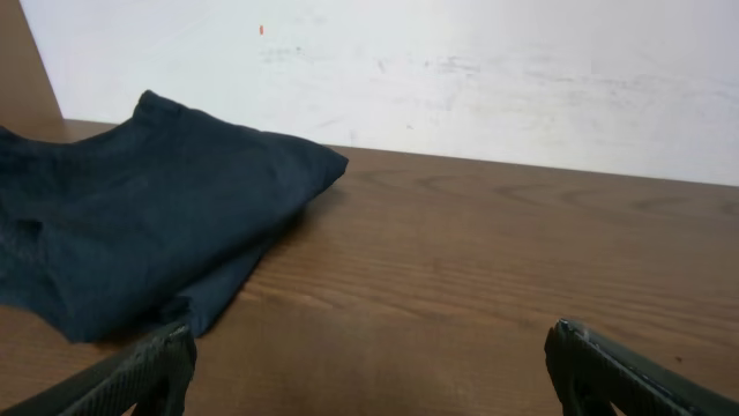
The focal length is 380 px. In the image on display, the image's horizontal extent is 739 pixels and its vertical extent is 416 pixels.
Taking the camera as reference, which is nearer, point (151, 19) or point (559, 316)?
point (559, 316)

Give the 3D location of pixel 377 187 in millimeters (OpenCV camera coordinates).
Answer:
(7, -29, 510)

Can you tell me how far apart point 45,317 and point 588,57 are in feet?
2.188

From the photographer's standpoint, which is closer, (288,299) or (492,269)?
(288,299)

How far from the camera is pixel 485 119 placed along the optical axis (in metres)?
0.584

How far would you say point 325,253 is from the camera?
383mm

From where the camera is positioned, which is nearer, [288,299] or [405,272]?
[288,299]

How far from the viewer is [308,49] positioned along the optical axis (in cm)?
54.6

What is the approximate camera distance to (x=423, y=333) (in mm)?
309

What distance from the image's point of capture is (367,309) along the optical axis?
1.068ft

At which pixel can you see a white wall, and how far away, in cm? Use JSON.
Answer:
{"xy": [462, 69], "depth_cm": 54.7}

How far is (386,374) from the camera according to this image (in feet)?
0.894

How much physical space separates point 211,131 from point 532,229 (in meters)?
0.388

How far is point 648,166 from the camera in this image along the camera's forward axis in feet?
2.002

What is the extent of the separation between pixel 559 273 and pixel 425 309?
161 mm

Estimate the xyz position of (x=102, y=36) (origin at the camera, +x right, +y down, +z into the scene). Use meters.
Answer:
(-0.403, -0.258, 0.554)

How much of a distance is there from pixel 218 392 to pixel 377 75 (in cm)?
46.0

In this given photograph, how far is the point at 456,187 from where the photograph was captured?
531mm
